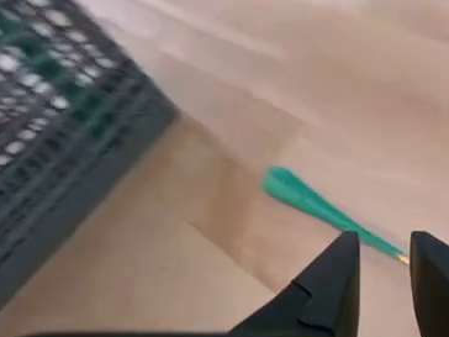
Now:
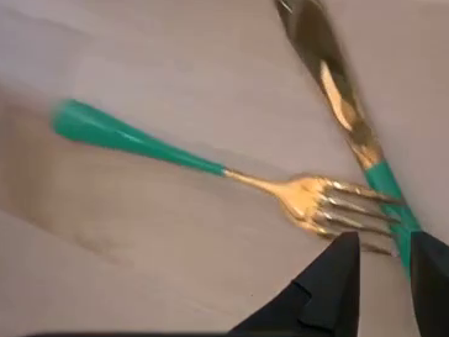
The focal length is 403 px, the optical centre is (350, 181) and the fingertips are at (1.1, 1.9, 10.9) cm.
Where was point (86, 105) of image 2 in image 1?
[290, 173]
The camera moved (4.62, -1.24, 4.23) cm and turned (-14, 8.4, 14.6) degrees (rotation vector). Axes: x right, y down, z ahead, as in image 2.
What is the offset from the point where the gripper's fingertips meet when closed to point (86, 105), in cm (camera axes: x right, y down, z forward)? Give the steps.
Same point in image 1: (290, 173)
Lens distortion: small
Corrected for the turn = (290, 173) rotated by (14, -8.4, -14.6) degrees = (212, 96)
Parallax in x = 212 - 86 = 126 px
Pixels from centre = 212 - 350 = -138 px
Depth = (focal length * move right - pixels from centre * move ahead) / parallax = (403 * 4.62 - (-138) * 4.23) / 126 = (1861.86 - (-583.74)) / 126 = 2445.6 / 126 = 19.4 cm
Right of the camera = (x - centre x) * depth / focal length = (86 - 350) * 19.4 / 403 = -12.7 cm
Down from the camera = (y - centre y) * depth / focal length = (105 - 181) * 19.4 / 403 = -3.7 cm
Offset = (right, down, depth) - fingertips = (-12.7, -3.7, 19.4) - (1.1, 1.9, 10.9) = (-13.8, -5.6, 8.5) cm
Between the fingers? no
